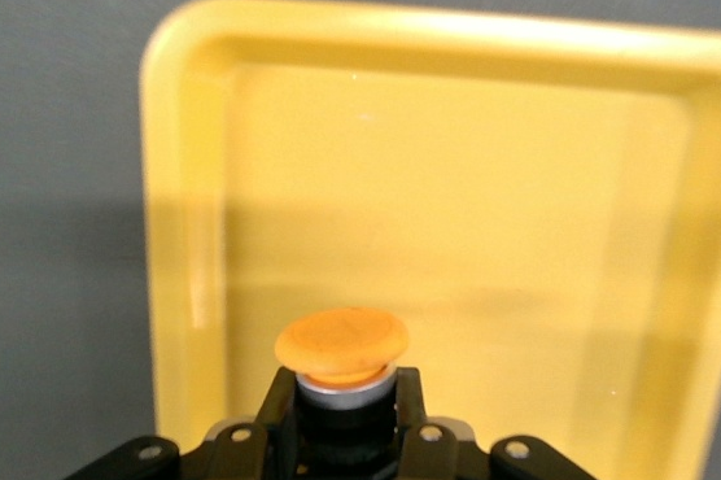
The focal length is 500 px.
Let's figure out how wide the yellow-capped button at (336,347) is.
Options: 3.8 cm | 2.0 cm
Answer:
3.8 cm
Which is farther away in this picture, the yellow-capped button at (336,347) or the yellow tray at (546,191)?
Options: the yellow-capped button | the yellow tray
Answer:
the yellow tray
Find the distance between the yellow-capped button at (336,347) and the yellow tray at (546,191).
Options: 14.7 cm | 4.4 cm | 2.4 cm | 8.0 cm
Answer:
14.7 cm
